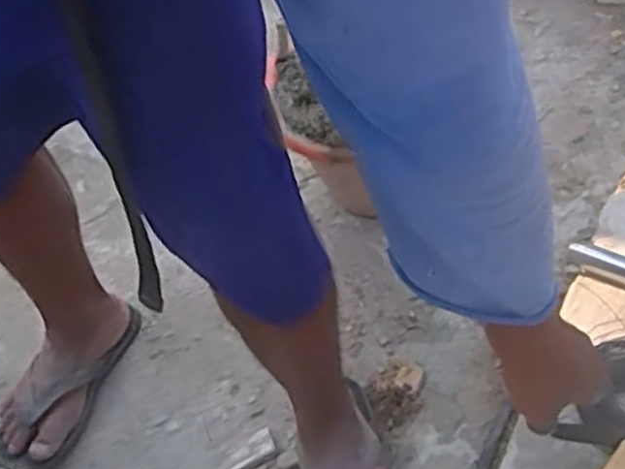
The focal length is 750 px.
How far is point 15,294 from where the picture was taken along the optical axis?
43.76 inches

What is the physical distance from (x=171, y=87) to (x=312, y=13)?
22.9cm

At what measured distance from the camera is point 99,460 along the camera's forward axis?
3.003ft

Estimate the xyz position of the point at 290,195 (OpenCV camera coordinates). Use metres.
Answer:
(-0.013, -0.029, 0.546)

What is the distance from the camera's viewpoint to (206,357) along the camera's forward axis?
973 mm

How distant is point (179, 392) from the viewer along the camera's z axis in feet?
3.138

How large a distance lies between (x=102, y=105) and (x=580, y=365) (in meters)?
0.367

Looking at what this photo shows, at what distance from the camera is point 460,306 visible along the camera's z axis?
45.6 centimetres

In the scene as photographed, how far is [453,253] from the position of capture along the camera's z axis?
408mm

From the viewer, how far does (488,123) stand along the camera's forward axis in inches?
12.18

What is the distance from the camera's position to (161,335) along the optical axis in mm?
1031

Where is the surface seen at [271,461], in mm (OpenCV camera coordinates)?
(-40, 254, 867)

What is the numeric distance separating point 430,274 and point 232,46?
0.189 metres

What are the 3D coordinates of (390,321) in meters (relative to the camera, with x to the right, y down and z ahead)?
(0.103, 0.111, 0.960)

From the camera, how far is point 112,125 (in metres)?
0.465

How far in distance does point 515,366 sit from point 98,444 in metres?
0.585
